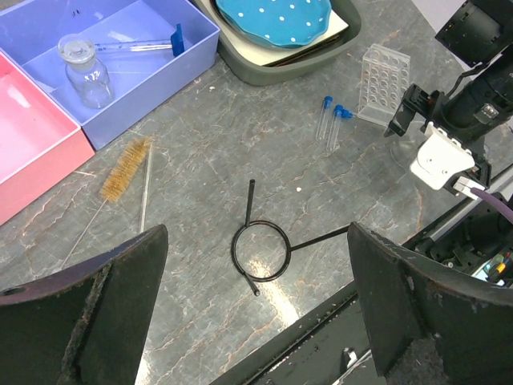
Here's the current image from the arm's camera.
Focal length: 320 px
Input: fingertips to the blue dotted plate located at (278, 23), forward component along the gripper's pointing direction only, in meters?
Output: Roughly 0.431 m ahead of the tips.
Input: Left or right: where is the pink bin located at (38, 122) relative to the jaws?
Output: That's left.
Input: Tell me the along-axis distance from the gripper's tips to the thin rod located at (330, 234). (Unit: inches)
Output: The thin rod located at (330, 234): 6.4 in.
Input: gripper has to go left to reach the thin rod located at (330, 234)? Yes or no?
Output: no
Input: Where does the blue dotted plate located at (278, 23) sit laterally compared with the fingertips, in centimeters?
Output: Something like 3.0 cm right.
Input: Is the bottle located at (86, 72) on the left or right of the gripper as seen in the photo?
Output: My answer: left.
